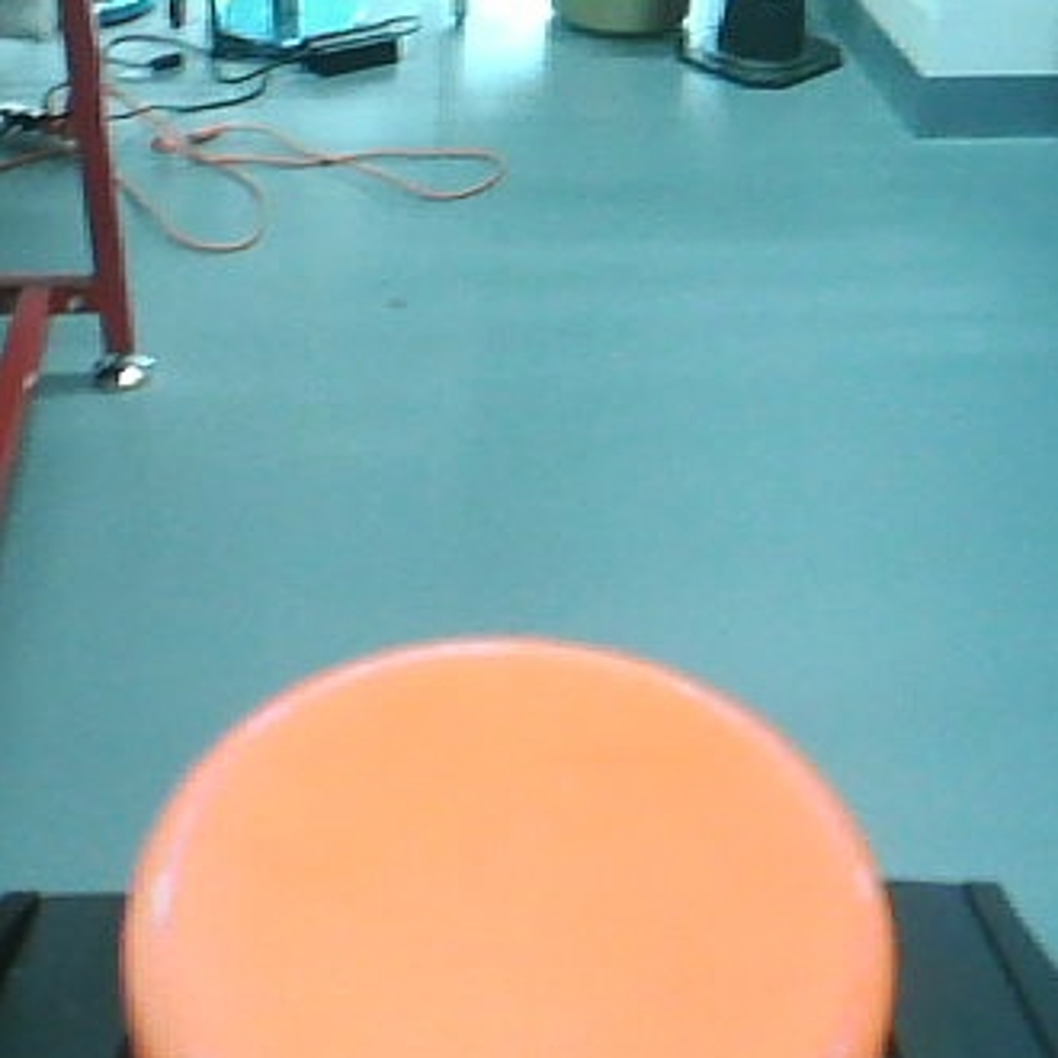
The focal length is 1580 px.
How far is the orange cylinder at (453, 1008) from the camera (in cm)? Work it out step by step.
Real size ≈ 4.6 cm
Edges: (123, 1008), (892, 1008)
Size in the image = 892 − 123 = 769 px
Depth = focal length × real size ÷ size in the image = 1580 × 4.6 ÷ 769 = 9.5 cm
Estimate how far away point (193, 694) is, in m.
1.610
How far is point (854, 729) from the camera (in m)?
1.598
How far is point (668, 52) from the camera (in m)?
2.974
